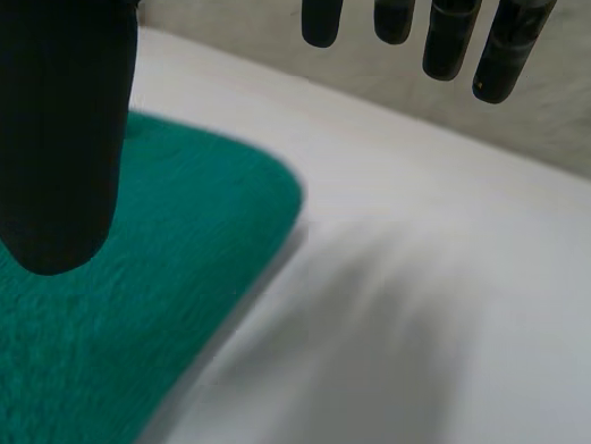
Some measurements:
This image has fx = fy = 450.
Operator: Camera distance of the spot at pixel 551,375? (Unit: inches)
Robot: 11.7
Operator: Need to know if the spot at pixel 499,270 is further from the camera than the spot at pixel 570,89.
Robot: No.
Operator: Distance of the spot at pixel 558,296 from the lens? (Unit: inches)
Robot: 13.9
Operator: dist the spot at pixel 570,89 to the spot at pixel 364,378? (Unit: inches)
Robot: 17.1
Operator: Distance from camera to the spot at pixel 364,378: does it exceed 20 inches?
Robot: No.
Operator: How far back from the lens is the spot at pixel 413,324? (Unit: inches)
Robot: 12.5
